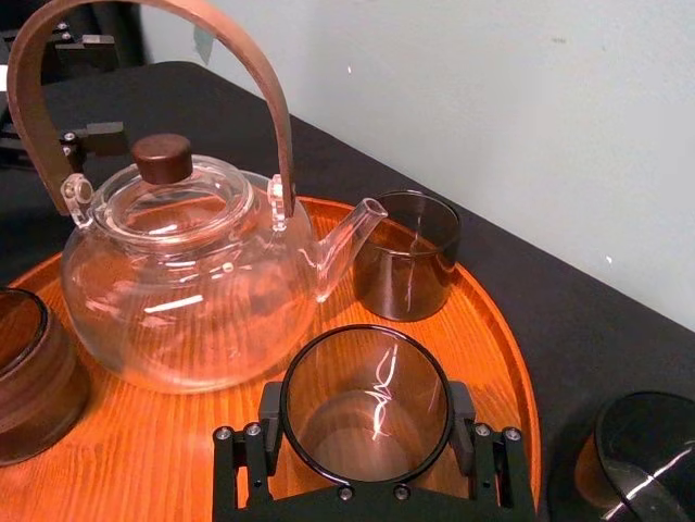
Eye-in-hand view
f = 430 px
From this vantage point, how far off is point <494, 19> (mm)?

~304 mm

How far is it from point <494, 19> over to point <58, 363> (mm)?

~345 mm

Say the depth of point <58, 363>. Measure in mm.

~202 mm

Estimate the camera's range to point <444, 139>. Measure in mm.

~387 mm

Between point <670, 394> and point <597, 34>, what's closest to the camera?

Point <670, 394>

